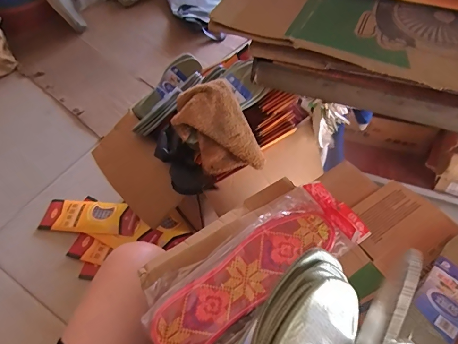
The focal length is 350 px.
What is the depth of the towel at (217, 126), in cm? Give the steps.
Edges: (193, 86), (232, 169)
Physical size: about 19.0 cm
Size in pixels = sqrt((232 - 193)^2 + (169 - 86)^2) = 92 px
Distance = focal length * physical size / size in pixels = 350 * 19.0 / 92 = 72.3 cm
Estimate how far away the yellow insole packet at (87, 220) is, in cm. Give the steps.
Edges: (44, 214), (137, 220)
Physical size: about 28.0 cm
Size in pixels = sqrt((137 - 44)^2 + (220 - 214)^2) = 93 px
Distance = focal length * physical size / size in pixels = 350 * 28.0 / 93 = 105.4 cm
